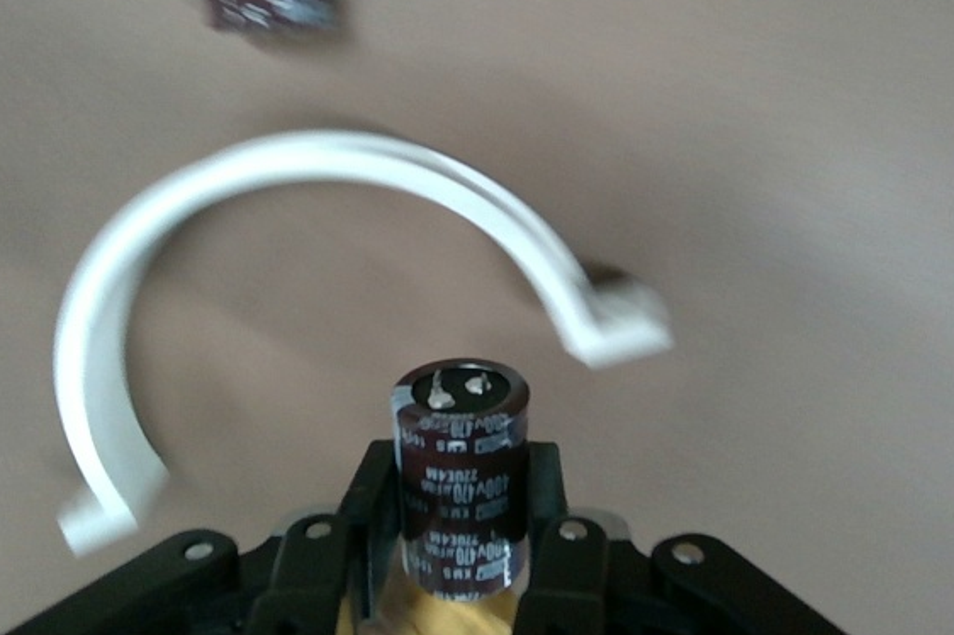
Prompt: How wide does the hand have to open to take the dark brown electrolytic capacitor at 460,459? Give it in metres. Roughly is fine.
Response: 0.03

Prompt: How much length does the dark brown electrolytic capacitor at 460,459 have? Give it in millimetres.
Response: 52

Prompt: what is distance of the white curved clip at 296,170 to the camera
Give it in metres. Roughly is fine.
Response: 0.18

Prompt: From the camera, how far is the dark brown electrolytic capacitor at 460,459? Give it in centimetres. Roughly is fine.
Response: 13

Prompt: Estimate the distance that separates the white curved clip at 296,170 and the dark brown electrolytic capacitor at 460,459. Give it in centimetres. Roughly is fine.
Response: 9

